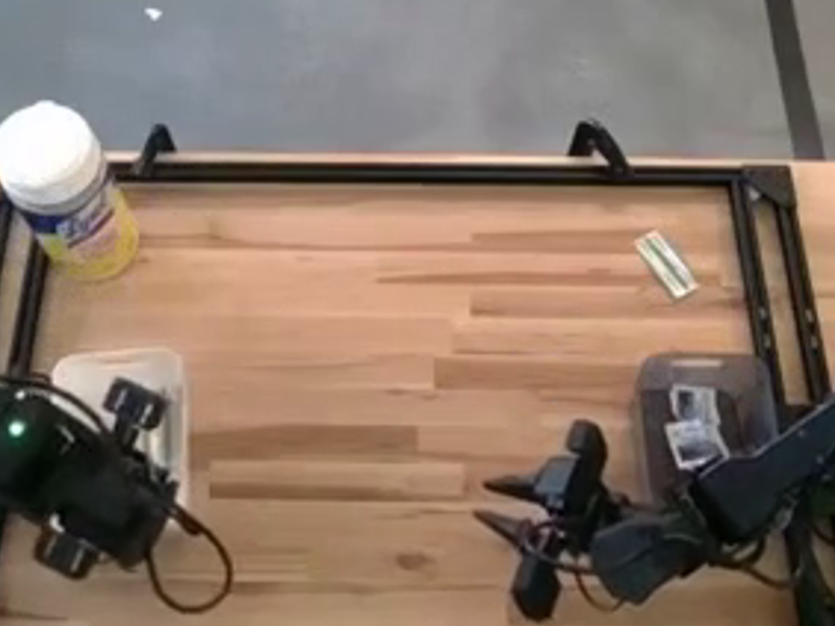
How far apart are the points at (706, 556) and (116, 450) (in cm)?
51.7
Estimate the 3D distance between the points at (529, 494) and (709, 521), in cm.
17.8
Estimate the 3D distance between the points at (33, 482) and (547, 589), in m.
0.441
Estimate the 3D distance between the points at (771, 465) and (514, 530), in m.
0.234
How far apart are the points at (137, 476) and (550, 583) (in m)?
0.373
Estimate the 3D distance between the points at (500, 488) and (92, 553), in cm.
38.5
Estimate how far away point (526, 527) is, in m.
0.852
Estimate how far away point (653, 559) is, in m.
0.736
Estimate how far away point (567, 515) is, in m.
0.797
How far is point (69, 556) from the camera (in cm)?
83.2
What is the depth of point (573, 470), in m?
0.811
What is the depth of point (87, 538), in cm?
72.1
